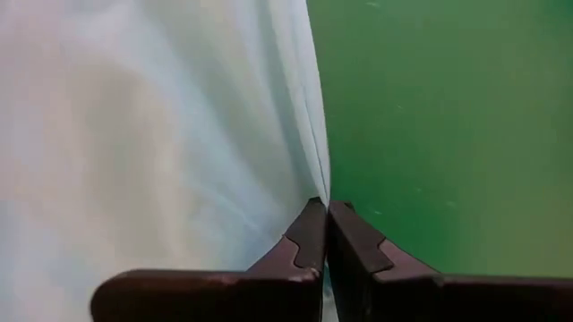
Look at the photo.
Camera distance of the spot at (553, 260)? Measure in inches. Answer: That's 5 inches.
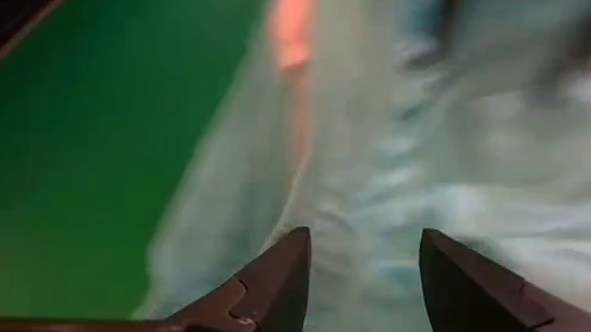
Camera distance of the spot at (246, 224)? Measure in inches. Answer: That's 8 inches.
